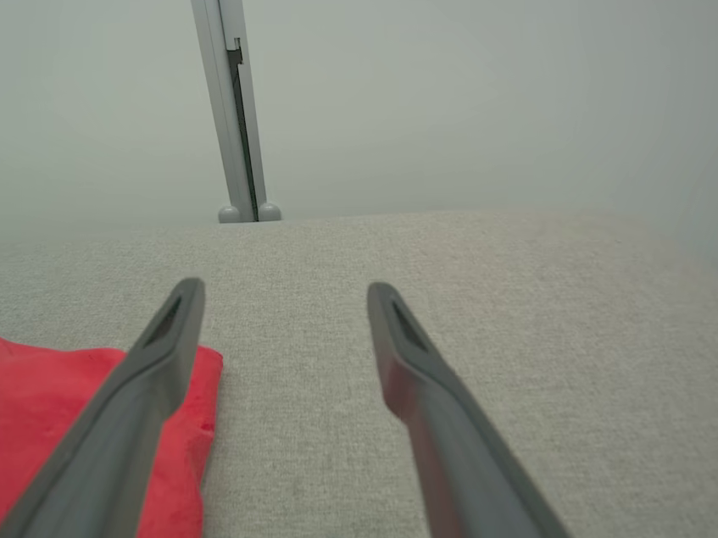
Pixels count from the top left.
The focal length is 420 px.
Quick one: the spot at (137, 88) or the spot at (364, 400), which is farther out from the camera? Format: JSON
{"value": "spot at (137, 88)"}

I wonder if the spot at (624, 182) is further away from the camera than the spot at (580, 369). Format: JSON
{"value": true}

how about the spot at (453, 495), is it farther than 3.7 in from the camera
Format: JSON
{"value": false}

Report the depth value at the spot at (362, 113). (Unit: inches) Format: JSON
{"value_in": 24.9}

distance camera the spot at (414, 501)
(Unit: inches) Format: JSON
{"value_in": 7.5}

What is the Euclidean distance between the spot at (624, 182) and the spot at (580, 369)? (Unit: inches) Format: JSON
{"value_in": 23.5}

